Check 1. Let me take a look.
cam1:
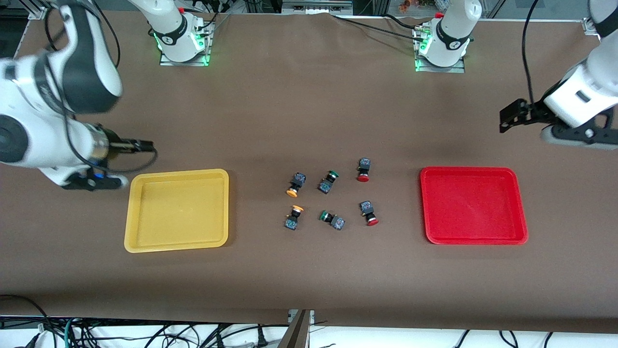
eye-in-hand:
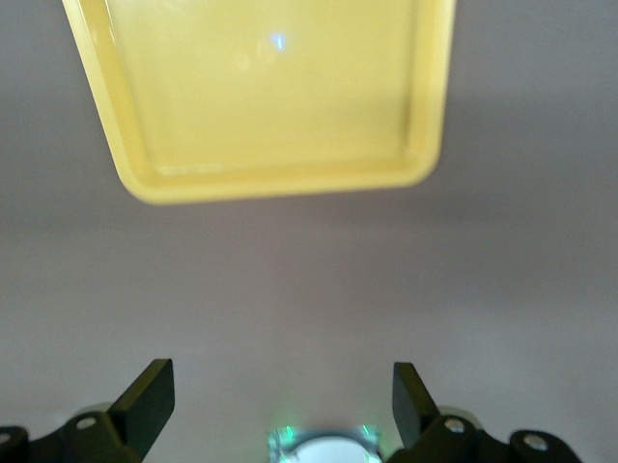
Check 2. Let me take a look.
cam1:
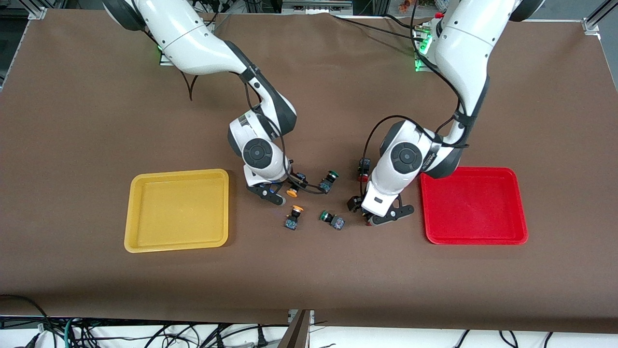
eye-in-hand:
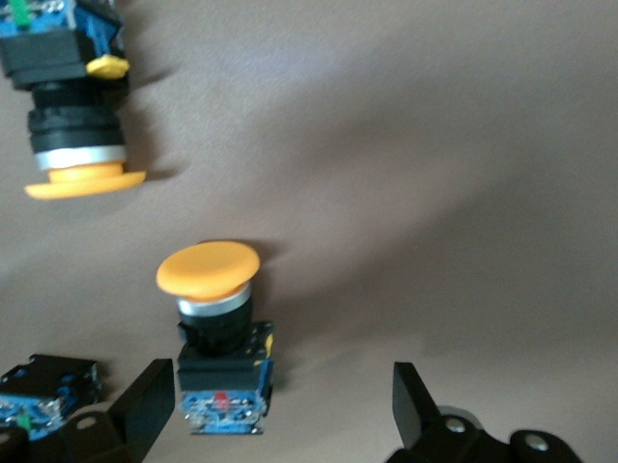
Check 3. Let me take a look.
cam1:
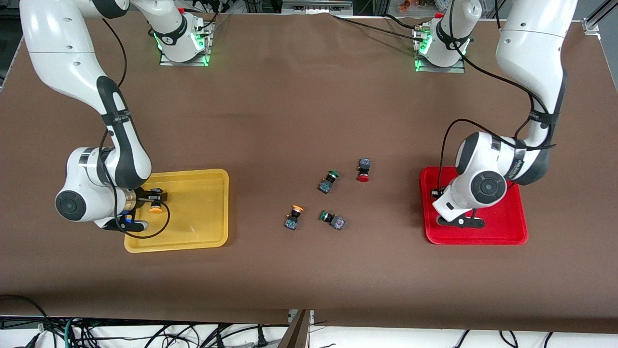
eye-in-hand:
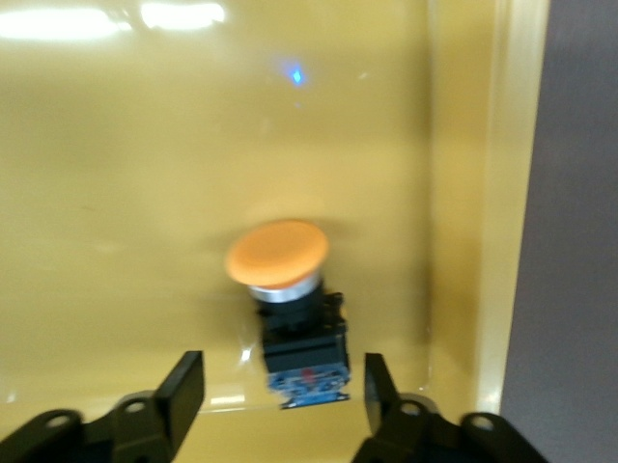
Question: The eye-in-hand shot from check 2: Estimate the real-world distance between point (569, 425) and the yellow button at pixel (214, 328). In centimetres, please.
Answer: 18.0

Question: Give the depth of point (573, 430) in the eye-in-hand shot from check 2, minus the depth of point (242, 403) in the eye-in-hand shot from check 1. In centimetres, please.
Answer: -41.0

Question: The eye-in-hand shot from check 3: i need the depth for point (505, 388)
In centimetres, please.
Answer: 20.1

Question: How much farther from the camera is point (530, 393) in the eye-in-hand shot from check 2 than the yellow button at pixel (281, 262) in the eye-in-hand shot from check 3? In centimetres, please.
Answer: 4.0

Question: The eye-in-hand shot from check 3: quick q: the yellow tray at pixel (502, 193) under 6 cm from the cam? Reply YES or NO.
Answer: NO.

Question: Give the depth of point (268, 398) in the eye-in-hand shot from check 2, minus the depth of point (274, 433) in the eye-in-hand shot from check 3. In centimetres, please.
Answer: -4.3

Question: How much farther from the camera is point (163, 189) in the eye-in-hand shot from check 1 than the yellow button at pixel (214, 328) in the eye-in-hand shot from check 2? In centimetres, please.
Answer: 25.4

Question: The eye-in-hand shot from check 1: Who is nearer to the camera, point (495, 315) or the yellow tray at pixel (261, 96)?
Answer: yellow tray at pixel (261, 96)

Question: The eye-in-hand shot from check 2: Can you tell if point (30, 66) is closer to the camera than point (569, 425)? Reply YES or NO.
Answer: YES.

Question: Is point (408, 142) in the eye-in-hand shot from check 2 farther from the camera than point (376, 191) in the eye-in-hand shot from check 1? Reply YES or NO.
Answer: NO.

